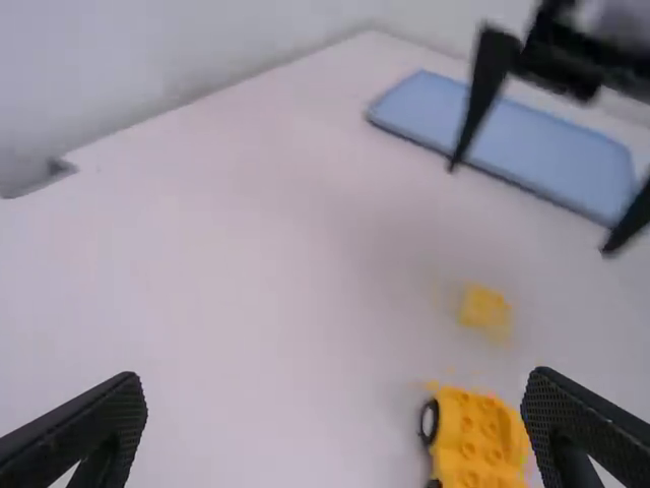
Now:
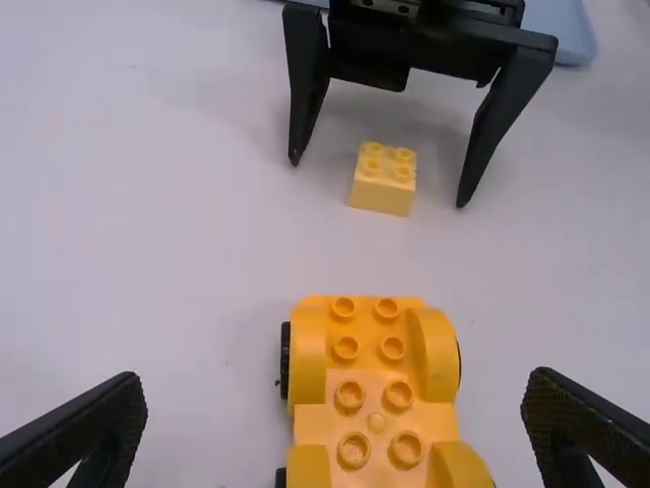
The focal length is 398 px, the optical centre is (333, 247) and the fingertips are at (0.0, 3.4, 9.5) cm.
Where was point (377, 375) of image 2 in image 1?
[483, 442]
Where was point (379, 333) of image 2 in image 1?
[484, 418]
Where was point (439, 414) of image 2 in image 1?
[515, 473]
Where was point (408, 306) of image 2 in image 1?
[500, 406]
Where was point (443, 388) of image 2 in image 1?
[519, 458]
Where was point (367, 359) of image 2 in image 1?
[477, 432]
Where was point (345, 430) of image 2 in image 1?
[467, 468]
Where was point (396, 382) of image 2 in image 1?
[493, 449]
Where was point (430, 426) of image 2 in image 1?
[511, 477]
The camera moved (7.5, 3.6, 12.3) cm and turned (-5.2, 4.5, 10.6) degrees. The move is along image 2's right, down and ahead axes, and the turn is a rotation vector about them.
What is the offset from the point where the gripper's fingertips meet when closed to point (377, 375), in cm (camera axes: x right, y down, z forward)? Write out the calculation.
Match in image 1: (483, 442)
Lens distortion: small
Corrected for the turn = (483, 442) rotated by (5.2, -4.5, -10.6) degrees = (472, 369)
Parallax in x = 472 - 377 = 95 px
Pixels from centre = 472 - 333 = 139 px
Depth = (focal length × move right - pixels from centre × move ahead) / parallax = (398 × 7.5 - 139 × 12.3) / 95 = (2985 - 1709.7) / 95 = 1275.3 / 95 = 13.4 cm
Right of the camera = (x - centre x) × depth / focal length = (377 - 333) × 13.4 / 398 = 1.5 cm
Down from the camera = (y - centre y) × depth / focal length = (375 - 247) × 13.4 / 398 = 4.3 cm
From the fingertips = (right, down, depth) - fingertips = (1.5, 4.3, 13.4) - (0.0, 3.4, 9.5) = (1.5, 0.9, 3.9) cm
Between the fingers? no
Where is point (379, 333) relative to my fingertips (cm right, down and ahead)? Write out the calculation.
Match in image 1: (484, 418)
Lens distortion: small
Corrected for the turn = (484, 418) rotated by (5.2, -4.5, -10.6) degrees = (469, 347)
Parallax in x = 469 - 379 = 90 px
Pixels from centre = 469 - 333 = 136 px
Depth = (focal length × move right - pixels from centre × move ahead) / parallax = (398 × 7.5 - 136 × 12.3) / 90 = (2985 - 1672.8) / 90 = 1312.2 / 90 = 14.6 cm
Right of the camera = (x - centre x) × depth / focal length = (379 - 333) × 14.6 / 398 = 1.7 cm
Down from the camera = (y - centre y) × depth / focal length = (333 - 247) × 14.6 / 398 = 3.2 cm
From the fingertips = (right, down, depth) - fingertips = (1.7, 3.2, 14.6) - (0.0, 3.4, 9.5) = (1.7, -0.2, 5.1) cm
Between the fingers? no
